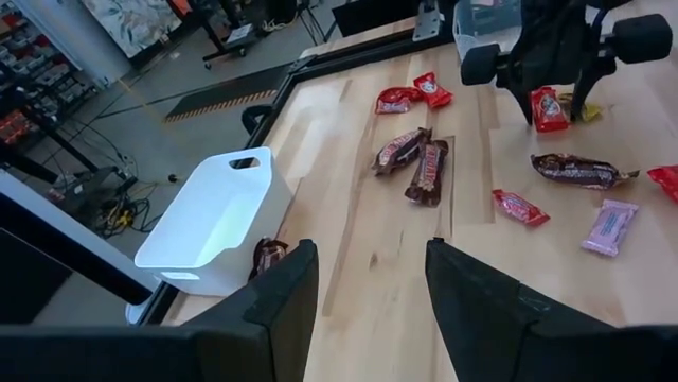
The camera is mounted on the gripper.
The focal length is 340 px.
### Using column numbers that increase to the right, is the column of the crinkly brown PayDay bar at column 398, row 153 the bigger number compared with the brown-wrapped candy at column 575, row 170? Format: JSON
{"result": "no"}

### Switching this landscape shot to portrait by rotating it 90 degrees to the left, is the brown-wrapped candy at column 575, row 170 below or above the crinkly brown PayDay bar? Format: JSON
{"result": "above"}

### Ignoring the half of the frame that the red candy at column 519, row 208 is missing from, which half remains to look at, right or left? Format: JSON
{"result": "right"}

